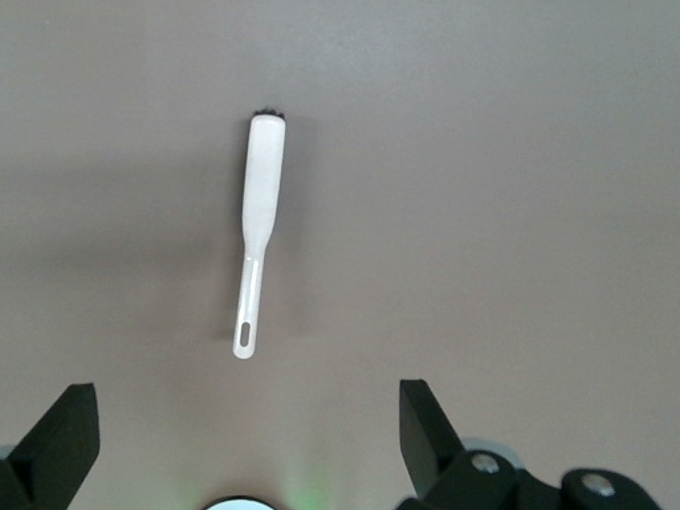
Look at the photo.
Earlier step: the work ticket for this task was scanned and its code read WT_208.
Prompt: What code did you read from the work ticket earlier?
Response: The work ticket code was WT_208.

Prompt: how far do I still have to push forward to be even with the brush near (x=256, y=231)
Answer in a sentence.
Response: The brush near (x=256, y=231) is 44.1 cm ahead.

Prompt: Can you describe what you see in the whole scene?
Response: A slender white tool with a slotted handle and a dark, bristly-looking tip lies on a plain grey surface. Two black gripper jaws reach in from the bottom corners, and part of a round white shape with a dark rim shows at the bottom edge.

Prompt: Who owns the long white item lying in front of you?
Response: Can't tell from the photo.

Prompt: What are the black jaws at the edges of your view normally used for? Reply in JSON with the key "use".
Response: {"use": "gripping and holding objects"}

